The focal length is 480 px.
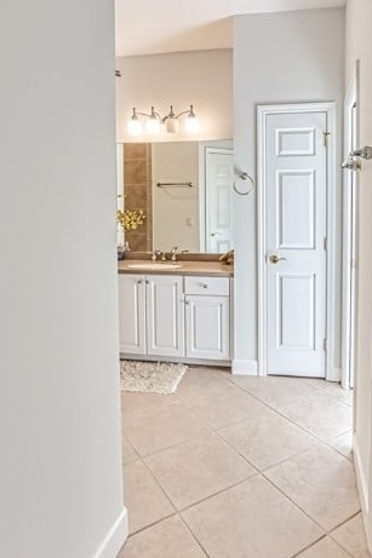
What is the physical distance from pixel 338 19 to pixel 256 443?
2.95 meters

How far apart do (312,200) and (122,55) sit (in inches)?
89.6

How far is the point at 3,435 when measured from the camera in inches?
48.8

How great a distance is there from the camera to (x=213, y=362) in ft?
13.1

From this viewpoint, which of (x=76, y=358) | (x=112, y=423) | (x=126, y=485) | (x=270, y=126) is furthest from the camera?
(x=270, y=126)

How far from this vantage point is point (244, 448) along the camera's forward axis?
8.80 ft

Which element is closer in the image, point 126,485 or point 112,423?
point 112,423

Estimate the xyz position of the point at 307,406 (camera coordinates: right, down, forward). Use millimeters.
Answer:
(818, 852, 3200)

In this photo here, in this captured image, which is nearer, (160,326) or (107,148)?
(107,148)

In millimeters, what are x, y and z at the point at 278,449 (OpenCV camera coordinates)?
(511, 936, 2643)

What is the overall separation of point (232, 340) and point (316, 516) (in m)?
1.88

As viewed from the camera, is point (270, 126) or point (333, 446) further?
point (270, 126)

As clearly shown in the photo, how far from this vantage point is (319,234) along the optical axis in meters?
3.53

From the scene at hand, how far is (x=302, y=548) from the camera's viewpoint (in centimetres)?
188

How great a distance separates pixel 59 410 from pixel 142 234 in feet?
10.5

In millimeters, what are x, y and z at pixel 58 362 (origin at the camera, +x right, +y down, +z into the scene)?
(-376, 248, 1492)

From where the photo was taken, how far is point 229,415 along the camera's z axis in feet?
10.2

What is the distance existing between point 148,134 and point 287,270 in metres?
1.91

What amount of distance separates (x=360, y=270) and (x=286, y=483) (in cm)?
109

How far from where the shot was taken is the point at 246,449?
2667 millimetres

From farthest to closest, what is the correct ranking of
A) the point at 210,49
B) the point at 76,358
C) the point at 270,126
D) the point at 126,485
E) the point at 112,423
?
1. the point at 210,49
2. the point at 270,126
3. the point at 126,485
4. the point at 112,423
5. the point at 76,358

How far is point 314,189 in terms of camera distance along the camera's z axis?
3.50 m

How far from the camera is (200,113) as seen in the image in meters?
4.30
